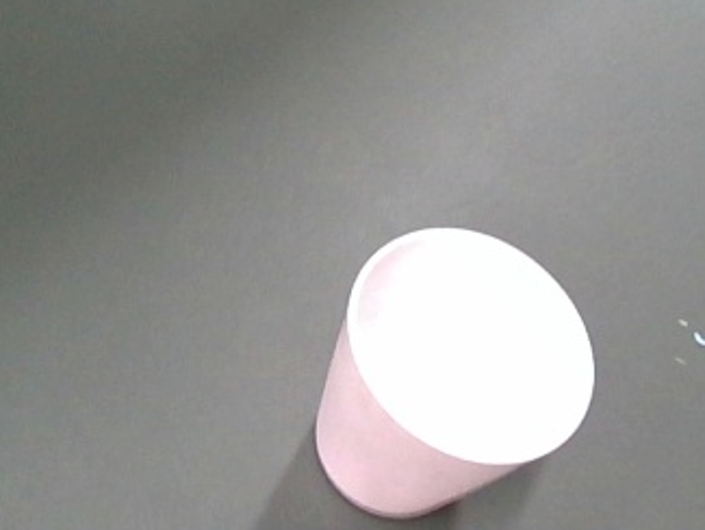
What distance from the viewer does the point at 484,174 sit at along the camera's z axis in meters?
0.392

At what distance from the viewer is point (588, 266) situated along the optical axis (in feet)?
1.245

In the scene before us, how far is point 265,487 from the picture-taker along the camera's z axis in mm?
281

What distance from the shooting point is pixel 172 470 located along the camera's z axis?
276mm

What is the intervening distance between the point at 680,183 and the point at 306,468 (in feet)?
0.859

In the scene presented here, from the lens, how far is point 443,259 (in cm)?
25.5

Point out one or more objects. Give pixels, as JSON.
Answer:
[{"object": "cup", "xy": [452, 379]}]

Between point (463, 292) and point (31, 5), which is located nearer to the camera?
point (463, 292)

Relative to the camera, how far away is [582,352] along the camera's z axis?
9.76 inches

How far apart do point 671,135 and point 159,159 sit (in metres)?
0.274

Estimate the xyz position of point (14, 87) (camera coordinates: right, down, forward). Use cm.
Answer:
(-12.8, -6.7, 34.5)

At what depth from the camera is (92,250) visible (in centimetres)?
31.4

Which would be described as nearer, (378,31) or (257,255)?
(257,255)

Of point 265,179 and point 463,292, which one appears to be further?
point 265,179

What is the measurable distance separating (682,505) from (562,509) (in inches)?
2.19

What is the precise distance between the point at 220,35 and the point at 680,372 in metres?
0.255

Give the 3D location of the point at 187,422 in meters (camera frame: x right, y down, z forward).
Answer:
(-0.055, 0.053, 0.287)

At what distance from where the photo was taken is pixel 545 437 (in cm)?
22.7
